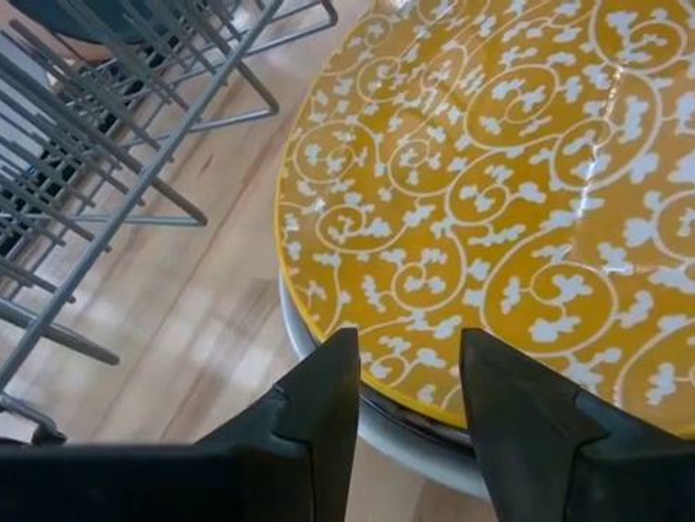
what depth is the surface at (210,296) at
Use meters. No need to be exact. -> About 0.25 m.
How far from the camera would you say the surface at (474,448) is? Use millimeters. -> About 94 mm.
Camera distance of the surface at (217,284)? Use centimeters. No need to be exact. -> It's roughly 25 cm from the lens.
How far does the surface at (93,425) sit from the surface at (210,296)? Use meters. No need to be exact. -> About 0.09 m, straight-line.
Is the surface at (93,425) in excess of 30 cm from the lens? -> no
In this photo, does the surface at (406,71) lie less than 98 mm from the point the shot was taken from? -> no
